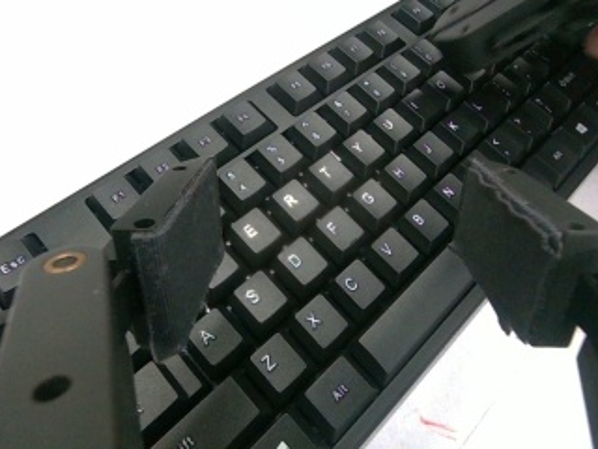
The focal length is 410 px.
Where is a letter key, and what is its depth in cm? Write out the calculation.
Position in the image: (296, 201)
Edges: (279, 219), (307, 191)
Apparent span = √((307 − 279)² + (219 − 191)²) = 40 px
Real span ≈ 1.5 cm
Distance from the camera = focal length × real span / apparent span = 410 × 1.5 / 40 = 15.4 cm
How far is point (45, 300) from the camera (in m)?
0.07
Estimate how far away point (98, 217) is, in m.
0.14
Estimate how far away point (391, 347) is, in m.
0.13
